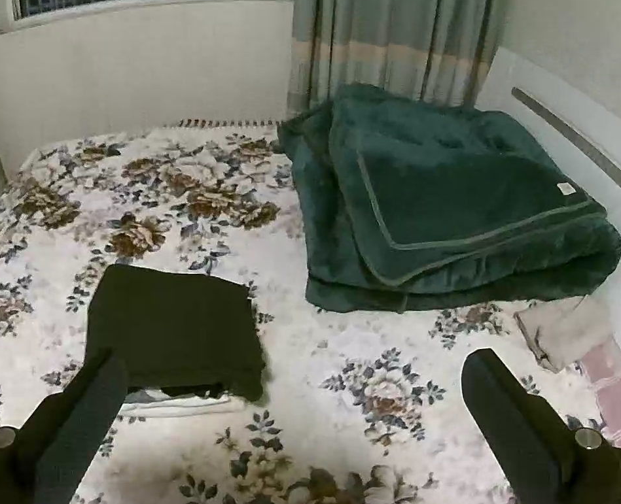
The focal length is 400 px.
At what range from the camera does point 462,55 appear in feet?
4.762

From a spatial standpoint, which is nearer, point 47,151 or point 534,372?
point 534,372

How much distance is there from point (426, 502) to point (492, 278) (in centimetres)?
48.5

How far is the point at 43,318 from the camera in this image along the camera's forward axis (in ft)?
2.462

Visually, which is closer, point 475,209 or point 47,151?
point 475,209

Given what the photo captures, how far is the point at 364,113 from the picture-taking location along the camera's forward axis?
107.8 cm

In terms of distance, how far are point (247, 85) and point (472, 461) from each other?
60.17 inches

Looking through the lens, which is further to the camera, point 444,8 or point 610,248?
point 444,8

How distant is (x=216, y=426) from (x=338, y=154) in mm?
593

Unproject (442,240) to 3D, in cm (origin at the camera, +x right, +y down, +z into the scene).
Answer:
(25.6, -2.0, 75.3)

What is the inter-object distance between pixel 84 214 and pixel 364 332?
822 mm

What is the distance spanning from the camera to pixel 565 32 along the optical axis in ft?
3.332

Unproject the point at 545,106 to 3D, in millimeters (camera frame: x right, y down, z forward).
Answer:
(825, -495, 1158)

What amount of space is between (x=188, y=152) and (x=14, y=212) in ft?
2.026

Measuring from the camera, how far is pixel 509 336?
842 mm

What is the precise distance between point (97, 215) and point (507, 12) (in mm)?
1704

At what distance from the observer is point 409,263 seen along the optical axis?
736 millimetres

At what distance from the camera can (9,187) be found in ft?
3.658

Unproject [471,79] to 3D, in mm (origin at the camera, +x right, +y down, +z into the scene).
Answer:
(707, -739, 1527)

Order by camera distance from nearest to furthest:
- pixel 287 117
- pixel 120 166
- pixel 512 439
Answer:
pixel 512 439 < pixel 120 166 < pixel 287 117

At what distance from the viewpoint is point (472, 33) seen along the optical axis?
4.525ft

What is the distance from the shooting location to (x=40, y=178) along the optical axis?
112.2 centimetres

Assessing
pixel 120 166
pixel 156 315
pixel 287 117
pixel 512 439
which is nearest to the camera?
pixel 512 439
